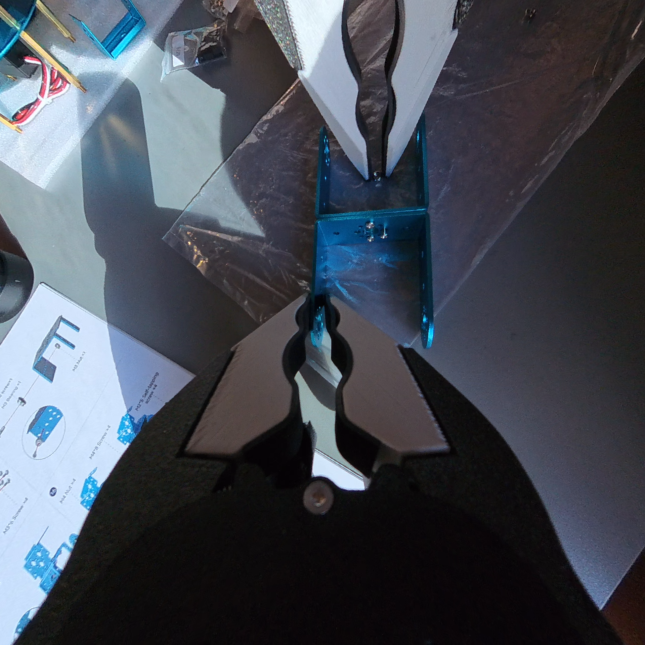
**Question:** Order the loose blue bracket located at (124, 40) and the blue metal bracket located at (373, 241) by distance to the camera: which is closest?
**Answer:** the blue metal bracket

**Question:** How far from the screw located at (376, 175) is the loose blue bracket located at (124, 40)?
**Answer:** roughly 10.4 in

**Question:** Work out how much farther pixel (16, 128) lies from the camera than the screw located at (376, 175) does.
**Answer:** roughly 3.0 in

**Question:** From this vantage point, how far off is pixel (41, 257)?
**Answer:** roughly 8.4 in

**Question:** Does the printed instruction sheet located at (70, 436) lie farther from the camera than the grey table located at (541, 349)?
**Answer:** yes

**Question:** How far is pixel (1, 213) from me, looking through this camera?
**Answer:** roughly 9.2 in

